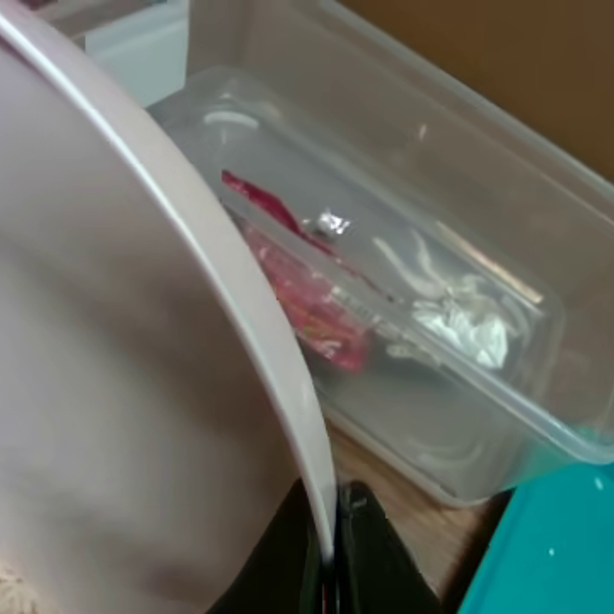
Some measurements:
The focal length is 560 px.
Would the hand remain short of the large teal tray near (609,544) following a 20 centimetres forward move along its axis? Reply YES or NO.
NO
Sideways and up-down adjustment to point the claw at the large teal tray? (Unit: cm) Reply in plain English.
Needs 16 centimetres right and 18 centimetres down to point at the large teal tray.
